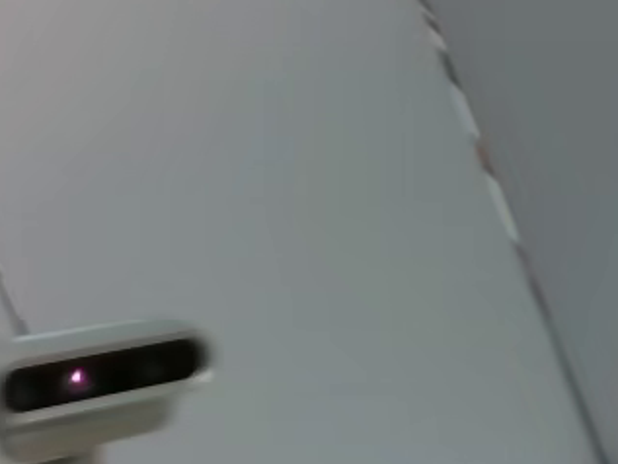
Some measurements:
Let me know the depth of the spot at pixel (386,16).
1) 1.014 metres
2) 0.502 metres
1)
What's the range from the camera to the spot at pixel (69,289)?
1) 1.377 metres
2) 2.080 metres
3) 0.911 metres
4) 3.143 metres
3)
Depth to the spot at pixel (172,16), please.
1) 0.587 metres
2) 0.965 metres
2)
What's the distance to the spot at pixel (340,114) from the camera position?
1) 0.991 metres
2) 2.391 metres
3) 3.714 metres
4) 1.539 metres
1)
